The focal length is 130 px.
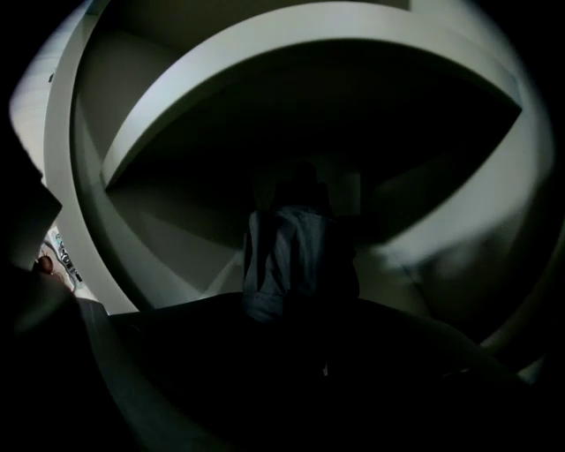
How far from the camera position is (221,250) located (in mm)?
253

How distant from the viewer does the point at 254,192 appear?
40.4 cm

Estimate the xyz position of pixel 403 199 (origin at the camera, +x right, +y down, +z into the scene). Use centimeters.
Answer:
(17.9, -3.8, 15.8)

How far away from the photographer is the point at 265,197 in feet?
1.32

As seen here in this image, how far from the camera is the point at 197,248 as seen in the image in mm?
199

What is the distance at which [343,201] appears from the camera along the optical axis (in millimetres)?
360

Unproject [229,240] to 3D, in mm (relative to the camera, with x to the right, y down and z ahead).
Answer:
(-119, 34, 279)

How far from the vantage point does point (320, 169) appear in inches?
13.48

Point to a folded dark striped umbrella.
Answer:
[295,264]

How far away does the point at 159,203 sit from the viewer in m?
0.14

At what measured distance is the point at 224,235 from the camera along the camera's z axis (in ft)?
0.88
